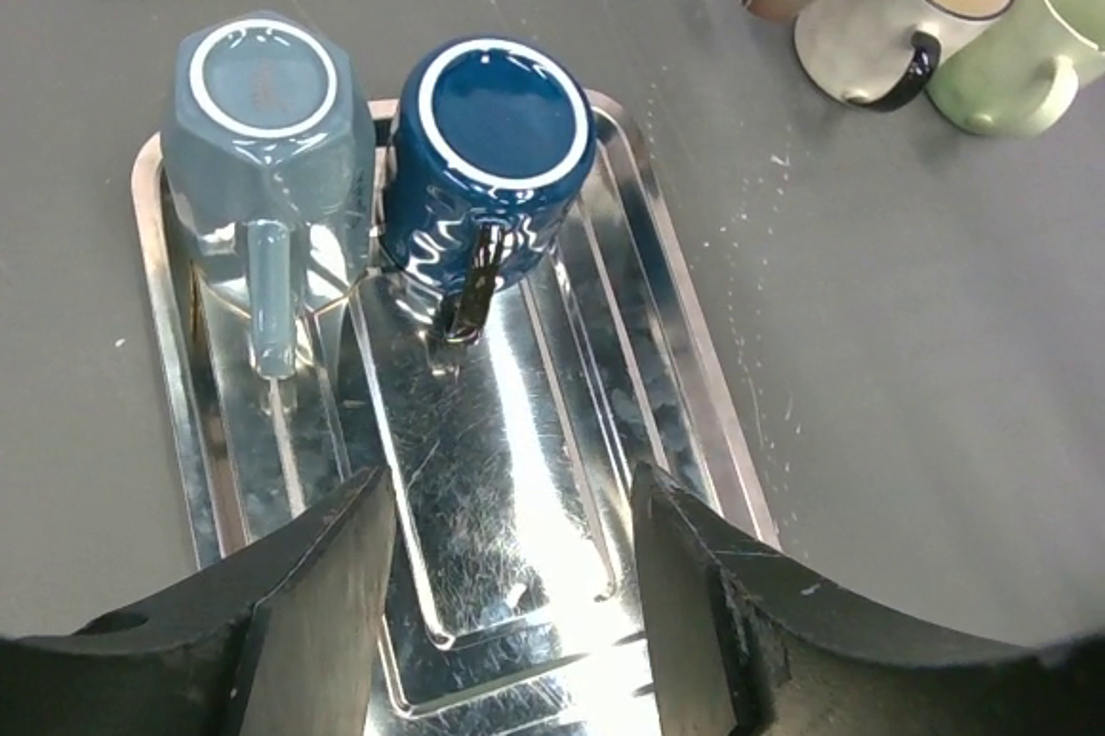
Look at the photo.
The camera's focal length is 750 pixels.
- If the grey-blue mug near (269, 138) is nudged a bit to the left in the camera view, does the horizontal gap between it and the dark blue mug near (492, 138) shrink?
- No.
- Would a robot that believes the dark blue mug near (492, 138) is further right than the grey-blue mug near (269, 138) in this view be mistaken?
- No.
